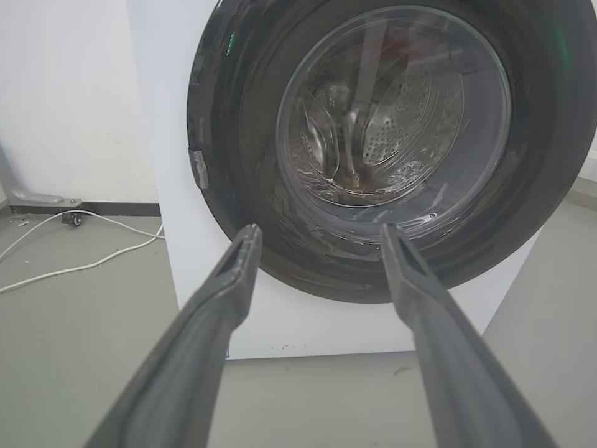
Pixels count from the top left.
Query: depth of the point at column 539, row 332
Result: The point at column 539, row 332 sits about 73.1cm away.
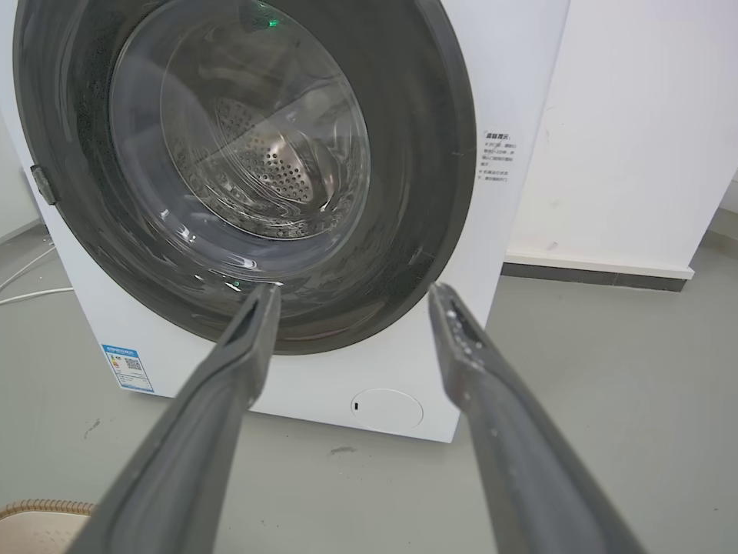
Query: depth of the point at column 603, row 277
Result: The point at column 603, row 277 sits about 109.6cm away.
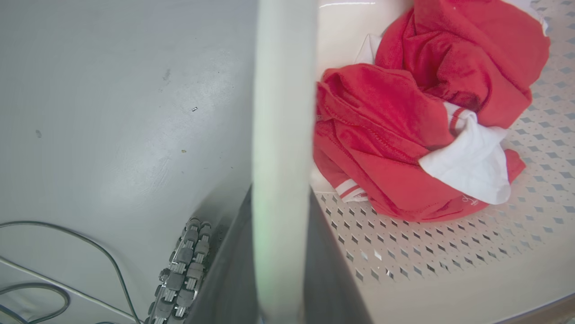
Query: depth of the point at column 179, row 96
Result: The point at column 179, row 96 sits about 36.5cm away.
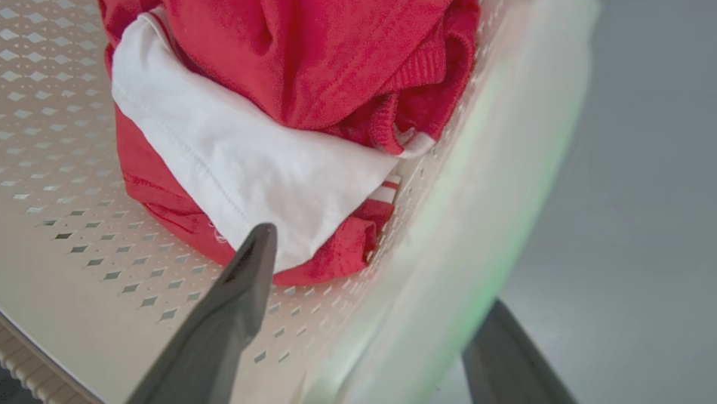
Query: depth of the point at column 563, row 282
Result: The point at column 563, row 282 sits about 21.3cm away.
